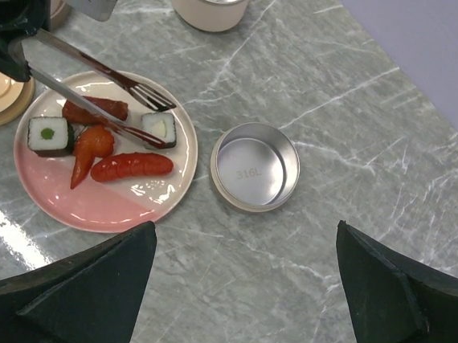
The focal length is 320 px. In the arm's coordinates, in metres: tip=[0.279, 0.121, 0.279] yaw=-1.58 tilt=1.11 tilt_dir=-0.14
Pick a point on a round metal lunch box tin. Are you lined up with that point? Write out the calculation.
Round metal lunch box tin: at (255, 160)
Going straight down, the gripper lands at: (196, 250)
Gap right in the image: about 0.075 m
Gap up in the image: about 0.126 m
Image right, in the arm's axes = (cos(yaw), sin(yaw)) = (cos(-1.58), sin(-1.58)) = (-0.009, -1.000)
Image up, in the arm's axes = (-sin(yaw), cos(yaw)) = (1.000, -0.009)
Move = gap right * image right + gap up * image up = 0.075 * (-0.009, -1.000) + 0.126 * (1.000, -0.009) = (0.125, -0.076) m
Target = tip + move = (0.279, 0.121) + (0.125, -0.076) = (0.404, 0.045) m
Length of the move = sqrt(0.125^2 + (-0.076)^2) = 0.146 m
Lined up (within 0.02 m)? 0.146 >= 0.02, so no
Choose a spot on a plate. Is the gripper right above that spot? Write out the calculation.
Plate: at (112, 206)
Going straight down, the gripper lands at: (196, 250)
Gap right in the image: about -0.104 m
Gap up in the image: about 0.049 m
Image right, in the arm's axes = (cos(yaw), sin(yaw)) = (cos(-1.58), sin(-1.58)) = (-0.009, -1.000)
Image up, in the arm's axes = (-sin(yaw), cos(yaw)) = (1.000, -0.009)
Move = gap right * image right + gap up * image up = -0.104 * (-0.009, -1.000) + 0.049 * (1.000, -0.009) = (0.050, 0.104) m
Target = tip + move = (0.279, 0.121) + (0.050, 0.104) = (0.329, 0.225) m
Length of the move = sqrt(0.050^2 + 0.104^2) = 0.115 m
Lined up (within 0.02 m)? 0.115 >= 0.02, so no
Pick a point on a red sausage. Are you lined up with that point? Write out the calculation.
Red sausage: at (117, 166)
Going straight down, the gripper lands at: (196, 250)
Gap right in the image: about -0.099 m
Gap up in the image: about 0.093 m
Image right, in the arm's axes = (cos(yaw), sin(yaw)) = (cos(-1.58), sin(-1.58)) = (-0.009, -1.000)
Image up, in the arm's axes = (-sin(yaw), cos(yaw)) = (1.000, -0.009)
Move = gap right * image right + gap up * image up = -0.099 * (-0.009, -1.000) + 0.093 * (1.000, -0.009) = (0.094, 0.098) m
Target = tip + move = (0.279, 0.121) + (0.094, 0.098) = (0.373, 0.219) m
Length of the move = sqrt(0.094^2 + 0.098^2) = 0.136 m
Lined up (within 0.02 m)? 0.136 >= 0.02, so no
